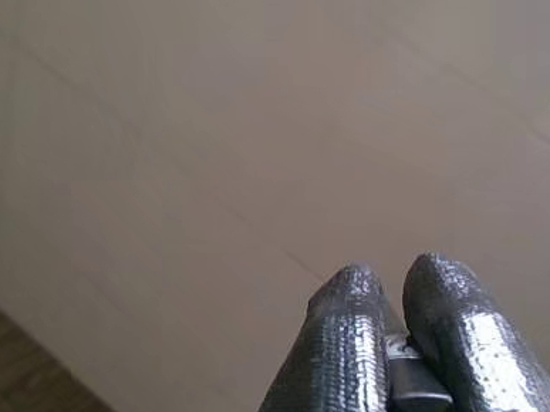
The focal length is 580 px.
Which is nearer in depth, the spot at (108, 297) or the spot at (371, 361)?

the spot at (371, 361)

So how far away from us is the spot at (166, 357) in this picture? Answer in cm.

80.7 centimetres

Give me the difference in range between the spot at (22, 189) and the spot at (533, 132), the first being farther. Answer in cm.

43.4 centimetres

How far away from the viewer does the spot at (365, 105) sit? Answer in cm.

48.9 centimetres

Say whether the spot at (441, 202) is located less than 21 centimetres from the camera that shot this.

no

